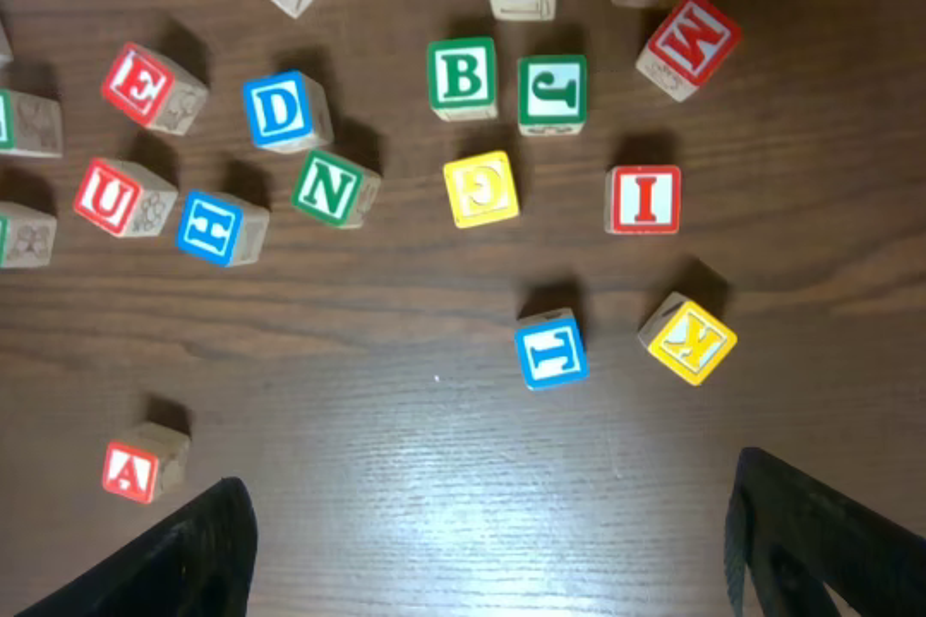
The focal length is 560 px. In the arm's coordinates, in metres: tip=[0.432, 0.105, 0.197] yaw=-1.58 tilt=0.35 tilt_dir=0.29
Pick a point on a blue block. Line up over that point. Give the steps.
Blue block: at (546, 341)
Going straight down, the gripper lands at: (515, 344)
Gap right in the image: about 0.014 m
Gap up in the image: about 0.001 m
Image right, in the arm's axes = (cos(yaw), sin(yaw)) = (cos(-1.58), sin(-1.58)) = (-0.009, -1.000)
Image up, in the arm's axes = (-sin(yaw), cos(yaw)) = (1.000, -0.009)
Move = gap right * image right + gap up * image up = 0.014 * (-0.009, -1.000) + 0.001 * (1.000, -0.009) = (0.001, -0.014) m
Goal = tip + move = (0.432, 0.105) + (0.001, -0.014) = (0.433, 0.091) m
Length of the move = sqrt(0.001^2 + (-0.014)^2) = 0.014 m
Lined up before moving (within 0.02 m)? 0.014 < 0.02, so yes
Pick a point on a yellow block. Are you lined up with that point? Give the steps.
Yellow block: at (477, 177)
Going straight down, the gripper lands at: (515, 344)
Gap right in the image: about -0.019 m
Gap up in the image: about 0.078 m
Image right, in the arm's axes = (cos(yaw), sin(yaw)) = (cos(-1.58), sin(-1.58)) = (-0.009, -1.000)
Image up, in the arm's axes = (-sin(yaw), cos(yaw)) = (1.000, -0.009)
Move = gap right * image right + gap up * image up = -0.019 * (-0.009, -1.000) + 0.078 * (1.000, -0.009) = (0.078, 0.018) m
Goal = tip + move = (0.432, 0.105) + (0.078, 0.018) = (0.510, 0.123) m
Length of the move = sqrt(0.078^2 + 0.018^2) = 0.080 m
Lined up (within 0.02 m)? 0.080 >= 0.02, so no
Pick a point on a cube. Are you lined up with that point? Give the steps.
Cube: at (688, 340)
Going straight down, the gripper lands at: (515, 344)
Gap right in the image: about 0.080 m
Gap up in the image: about 0.004 m
Image right, in the arm's axes = (cos(yaw), sin(yaw)) = (cos(-1.58), sin(-1.58)) = (-0.009, -1.000)
Image up, in the arm's axes = (-sin(yaw), cos(yaw)) = (1.000, -0.009)
Move = gap right * image right + gap up * image up = 0.080 * (-0.009, -1.000) + 0.004 * (1.000, -0.009) = (0.003, -0.080) m
Goal = tip + move = (0.432, 0.105) + (0.003, -0.080) = (0.435, 0.025) m
Length of the move = sqrt(0.003^2 + (-0.080)^2) = 0.080 m
Lined up (within 0.02 m)? 0.080 >= 0.02, so no
